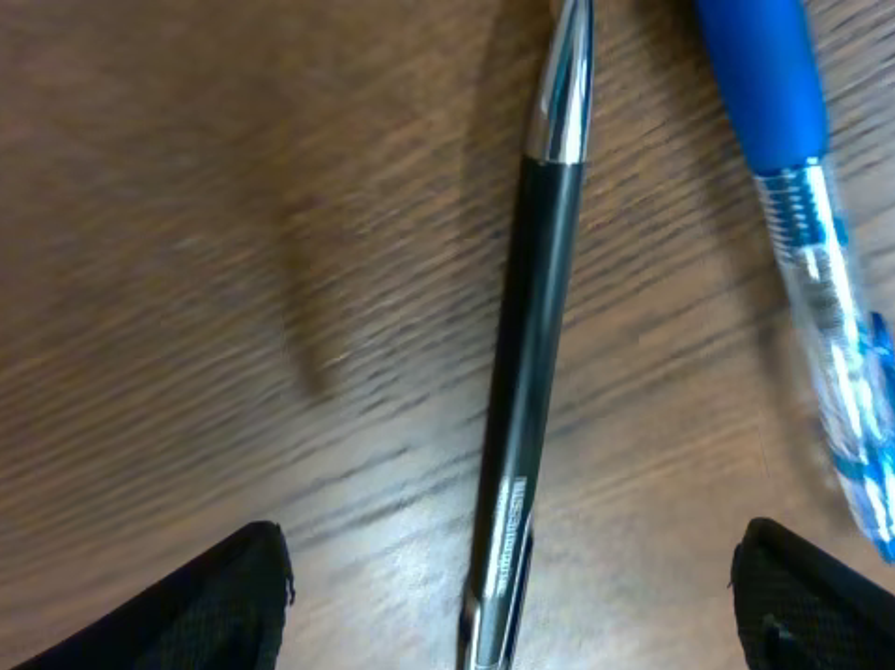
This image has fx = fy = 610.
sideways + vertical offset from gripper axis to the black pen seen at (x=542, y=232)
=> Move the gripper 0.2 inches to the right and 1.8 inches up.
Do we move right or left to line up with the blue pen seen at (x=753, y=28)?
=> Right, judging by the image.
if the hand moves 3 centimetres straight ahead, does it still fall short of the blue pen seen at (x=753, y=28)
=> No
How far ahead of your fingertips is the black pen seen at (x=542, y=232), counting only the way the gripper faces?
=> About 0.6 inches along the axis.
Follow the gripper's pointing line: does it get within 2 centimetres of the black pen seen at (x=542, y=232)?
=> No
